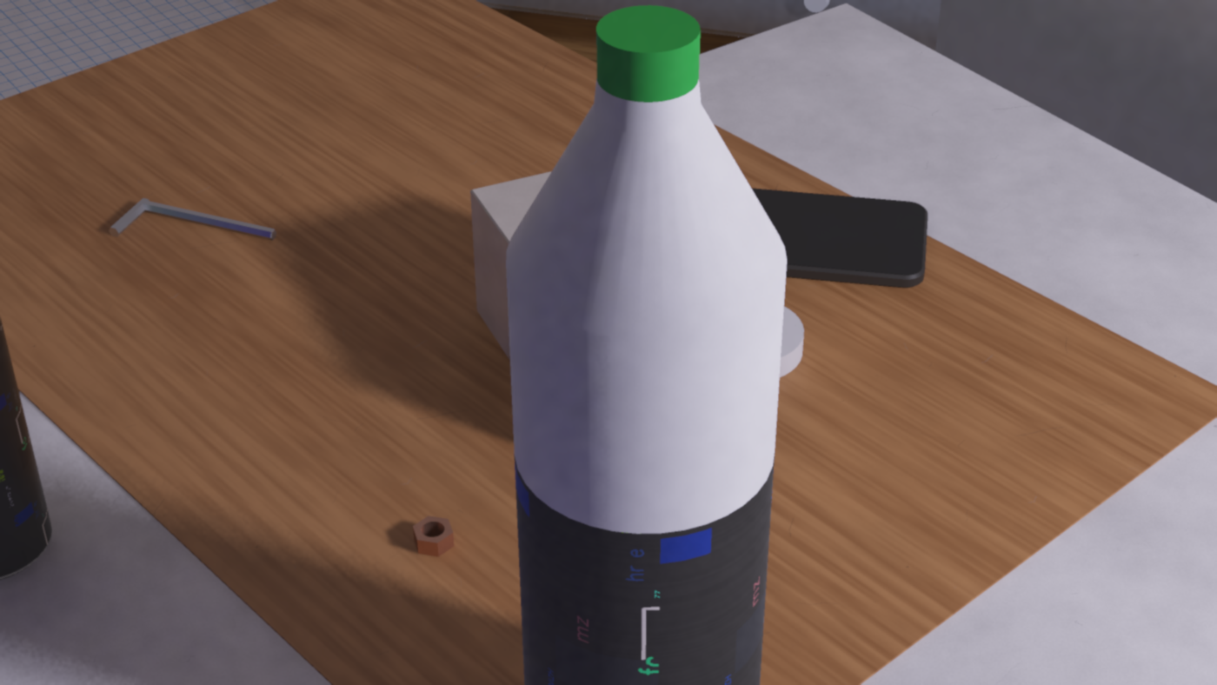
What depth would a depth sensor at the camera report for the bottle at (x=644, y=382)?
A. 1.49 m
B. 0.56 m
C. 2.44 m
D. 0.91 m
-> B
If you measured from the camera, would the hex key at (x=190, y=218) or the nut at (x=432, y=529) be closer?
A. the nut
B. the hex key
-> A
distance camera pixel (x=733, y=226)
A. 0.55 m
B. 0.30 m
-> A
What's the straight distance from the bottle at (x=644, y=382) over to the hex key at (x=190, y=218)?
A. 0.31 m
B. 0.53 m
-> B
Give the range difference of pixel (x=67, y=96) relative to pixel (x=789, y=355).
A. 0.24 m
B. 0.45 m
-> A
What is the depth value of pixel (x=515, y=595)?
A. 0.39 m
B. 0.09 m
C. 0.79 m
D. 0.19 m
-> C
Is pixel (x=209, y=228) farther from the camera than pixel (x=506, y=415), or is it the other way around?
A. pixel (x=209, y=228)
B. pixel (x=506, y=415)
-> A
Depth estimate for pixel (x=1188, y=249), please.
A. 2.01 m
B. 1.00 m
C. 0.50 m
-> B
